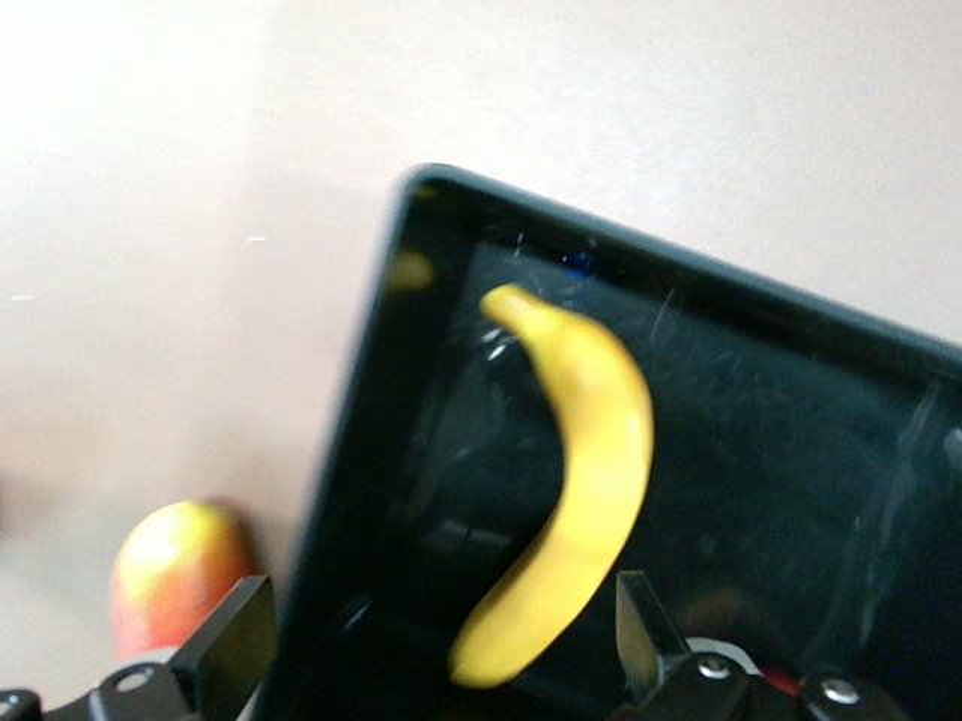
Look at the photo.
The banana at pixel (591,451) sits 10.0 cm from the gripper's fingertips.
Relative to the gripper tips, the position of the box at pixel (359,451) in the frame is higher.
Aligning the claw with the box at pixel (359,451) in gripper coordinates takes 3.7 cm left and 2.5 cm up.
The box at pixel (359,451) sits 7.3 cm from the gripper's fingertips.
